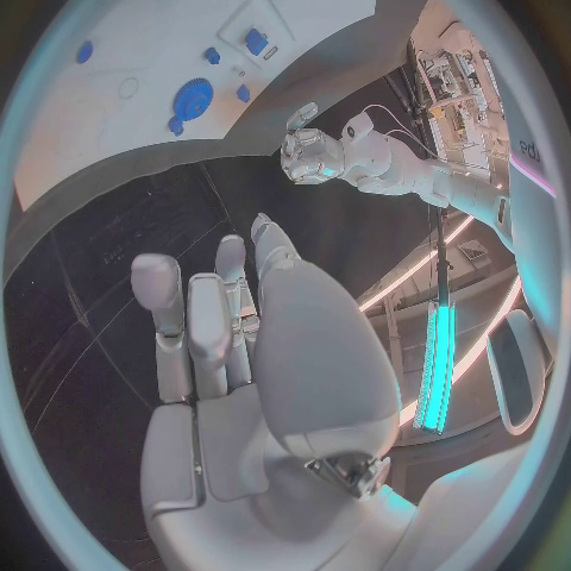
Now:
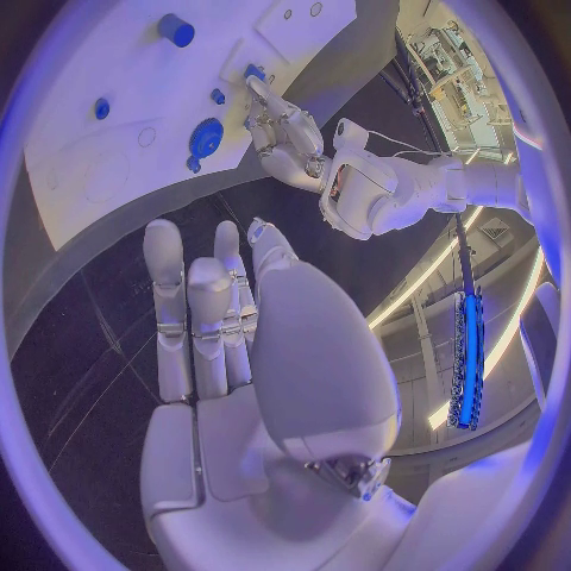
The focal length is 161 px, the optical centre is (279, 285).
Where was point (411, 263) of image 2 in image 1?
[388, 266]
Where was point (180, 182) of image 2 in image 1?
[160, 144]
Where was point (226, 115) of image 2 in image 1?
[218, 79]
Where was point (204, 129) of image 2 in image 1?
[192, 88]
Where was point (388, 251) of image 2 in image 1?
[367, 251]
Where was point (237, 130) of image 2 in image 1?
[228, 97]
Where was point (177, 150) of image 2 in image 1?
[160, 108]
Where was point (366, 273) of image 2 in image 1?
[344, 268]
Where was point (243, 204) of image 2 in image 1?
[226, 179]
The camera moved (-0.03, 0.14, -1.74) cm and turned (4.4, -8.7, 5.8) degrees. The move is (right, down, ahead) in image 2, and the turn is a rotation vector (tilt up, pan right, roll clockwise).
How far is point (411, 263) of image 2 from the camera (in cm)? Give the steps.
Same point in image 1: (388, 266)
Lens distortion: too large to triangulate
Estimated depth ~ 102.0 cm
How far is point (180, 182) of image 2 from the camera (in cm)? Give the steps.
Same point in image 1: (160, 144)
Lens distortion: too large to triangulate
Estimated depth ~ 24.5 cm
